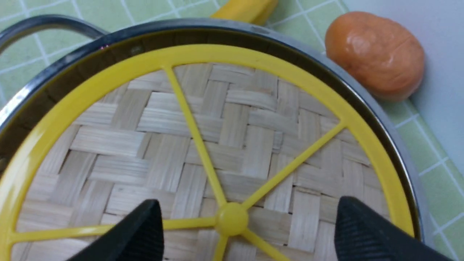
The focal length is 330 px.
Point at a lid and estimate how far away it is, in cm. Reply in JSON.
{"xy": [232, 145], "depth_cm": 16.8}
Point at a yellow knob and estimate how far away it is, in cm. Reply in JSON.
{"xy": [232, 219], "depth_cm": 14.1}
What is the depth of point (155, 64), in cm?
18.5
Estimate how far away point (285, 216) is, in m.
0.16
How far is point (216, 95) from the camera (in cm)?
18.1
